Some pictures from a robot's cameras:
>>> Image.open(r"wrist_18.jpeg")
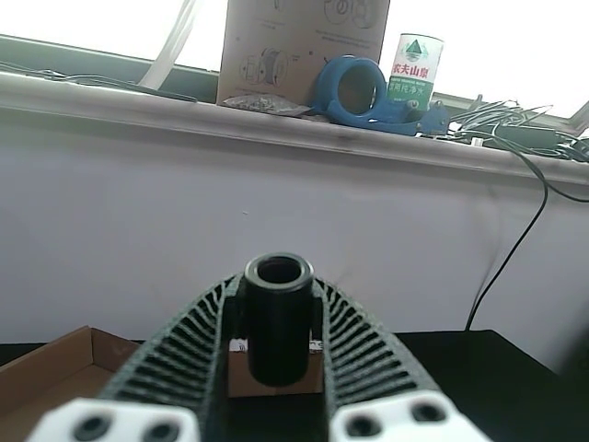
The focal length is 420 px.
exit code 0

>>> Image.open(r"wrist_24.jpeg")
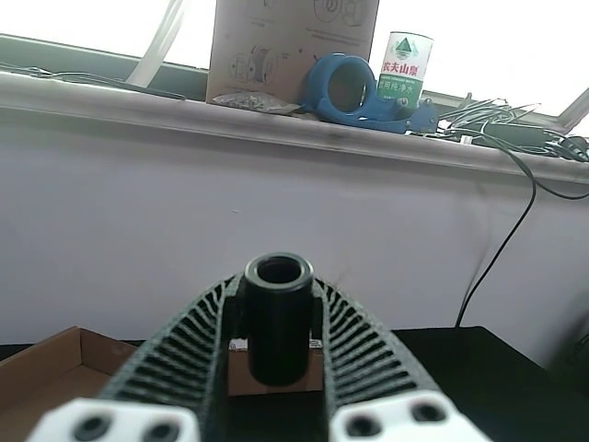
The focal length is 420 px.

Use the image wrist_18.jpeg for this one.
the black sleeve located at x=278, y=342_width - 0.02 m
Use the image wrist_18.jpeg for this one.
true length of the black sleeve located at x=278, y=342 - 0.04 m
